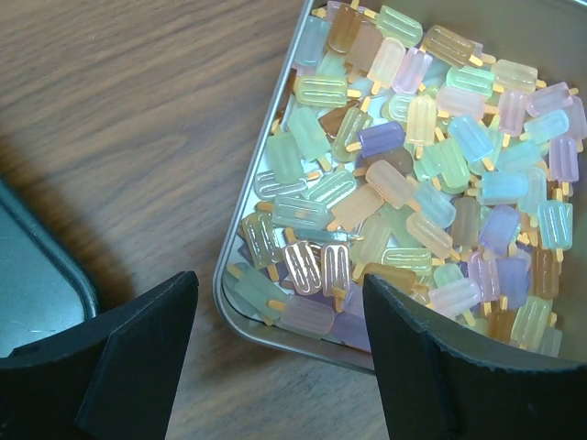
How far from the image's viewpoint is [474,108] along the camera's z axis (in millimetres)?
201

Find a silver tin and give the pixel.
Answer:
[239,316]

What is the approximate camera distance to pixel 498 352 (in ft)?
0.235

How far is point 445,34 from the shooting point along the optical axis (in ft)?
0.656

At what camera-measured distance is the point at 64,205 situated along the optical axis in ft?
0.573

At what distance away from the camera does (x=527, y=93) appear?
0.207 metres

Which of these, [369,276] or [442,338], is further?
[369,276]

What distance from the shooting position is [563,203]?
0.205m

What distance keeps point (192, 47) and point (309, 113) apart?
0.074m

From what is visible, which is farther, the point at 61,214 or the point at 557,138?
the point at 557,138

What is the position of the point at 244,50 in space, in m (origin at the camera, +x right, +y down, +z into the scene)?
(-0.030, -0.095, 0.196)

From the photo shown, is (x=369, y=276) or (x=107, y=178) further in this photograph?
(x=107, y=178)

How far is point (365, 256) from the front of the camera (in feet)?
0.609

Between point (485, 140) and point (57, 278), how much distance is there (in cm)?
23.5

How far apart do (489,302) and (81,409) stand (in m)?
0.192

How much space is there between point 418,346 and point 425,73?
0.166m

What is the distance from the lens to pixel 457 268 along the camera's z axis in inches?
7.62

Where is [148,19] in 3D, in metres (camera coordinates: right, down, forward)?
(-0.081, -0.109, 0.190)
